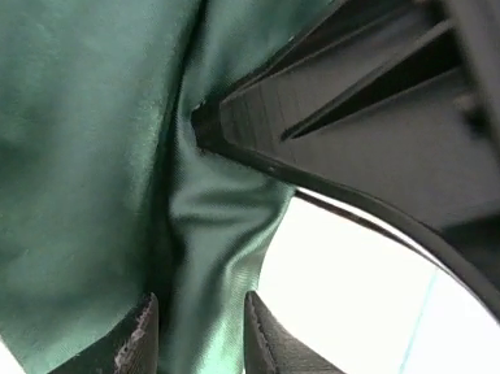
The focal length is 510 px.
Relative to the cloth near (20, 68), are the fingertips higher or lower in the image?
The fingertips are lower in the image.

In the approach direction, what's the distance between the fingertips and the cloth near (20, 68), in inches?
Still 1.4 inches.

